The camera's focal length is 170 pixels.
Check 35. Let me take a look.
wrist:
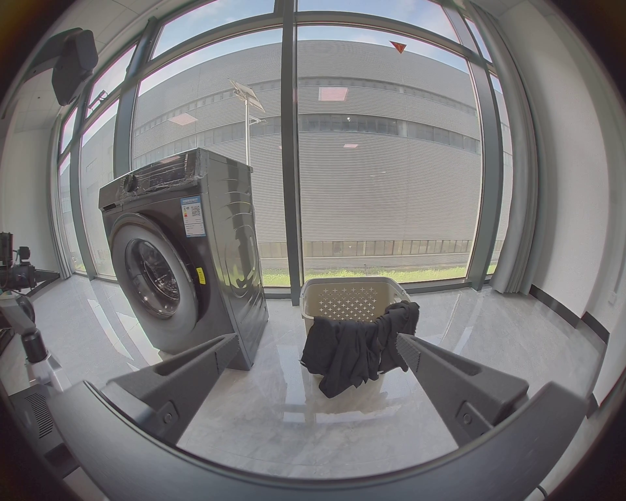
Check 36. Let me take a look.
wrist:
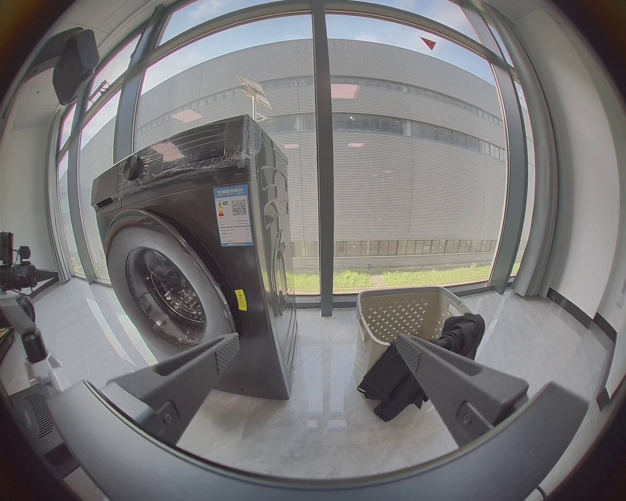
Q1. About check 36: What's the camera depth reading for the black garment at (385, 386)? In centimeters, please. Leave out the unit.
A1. 36

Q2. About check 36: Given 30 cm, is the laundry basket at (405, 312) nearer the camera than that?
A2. No.

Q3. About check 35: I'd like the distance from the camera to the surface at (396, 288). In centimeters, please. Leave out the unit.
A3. 61

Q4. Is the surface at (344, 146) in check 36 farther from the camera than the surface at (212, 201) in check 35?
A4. Yes.

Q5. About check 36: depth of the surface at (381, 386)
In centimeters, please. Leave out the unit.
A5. 36

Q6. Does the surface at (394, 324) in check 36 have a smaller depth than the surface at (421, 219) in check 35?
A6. Yes.

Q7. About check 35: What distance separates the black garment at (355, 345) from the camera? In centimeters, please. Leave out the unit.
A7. 44

